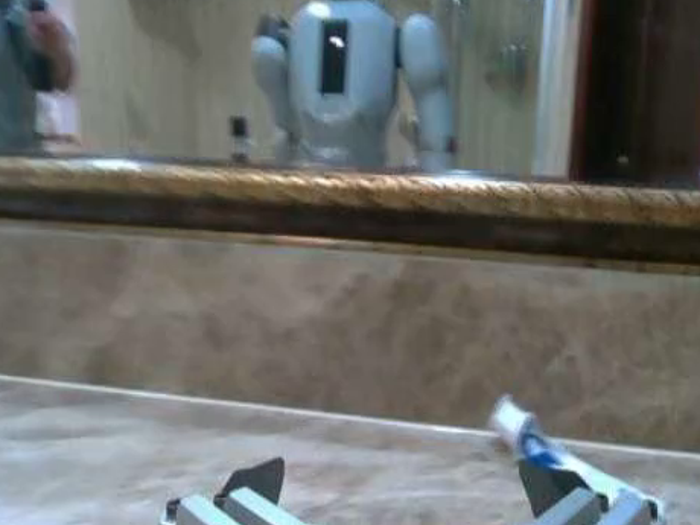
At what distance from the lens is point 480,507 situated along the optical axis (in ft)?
1.160

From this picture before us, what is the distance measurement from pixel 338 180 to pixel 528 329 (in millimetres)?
199

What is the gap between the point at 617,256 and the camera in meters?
0.424

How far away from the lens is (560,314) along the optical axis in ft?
1.424

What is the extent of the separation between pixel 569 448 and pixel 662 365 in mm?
98

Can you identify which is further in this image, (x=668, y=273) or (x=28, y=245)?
(x=28, y=245)

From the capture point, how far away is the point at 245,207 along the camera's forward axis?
1.561 ft

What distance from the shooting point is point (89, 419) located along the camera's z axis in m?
0.468

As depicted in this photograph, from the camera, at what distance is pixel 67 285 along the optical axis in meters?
0.525

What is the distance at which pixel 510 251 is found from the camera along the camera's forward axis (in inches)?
17.34

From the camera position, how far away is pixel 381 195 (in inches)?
17.43

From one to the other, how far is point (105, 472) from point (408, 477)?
0.238m

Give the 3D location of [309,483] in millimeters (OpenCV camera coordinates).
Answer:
(-31, 128, 378)

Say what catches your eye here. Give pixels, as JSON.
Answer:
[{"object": "tube", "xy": [540, 449]}]

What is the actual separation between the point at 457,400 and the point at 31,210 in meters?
0.451

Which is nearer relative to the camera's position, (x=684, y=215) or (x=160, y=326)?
(x=684, y=215)

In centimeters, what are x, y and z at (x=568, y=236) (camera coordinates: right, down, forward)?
(18.9, -1.6, 42.4)

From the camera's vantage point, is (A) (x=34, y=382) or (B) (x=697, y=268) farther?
(A) (x=34, y=382)
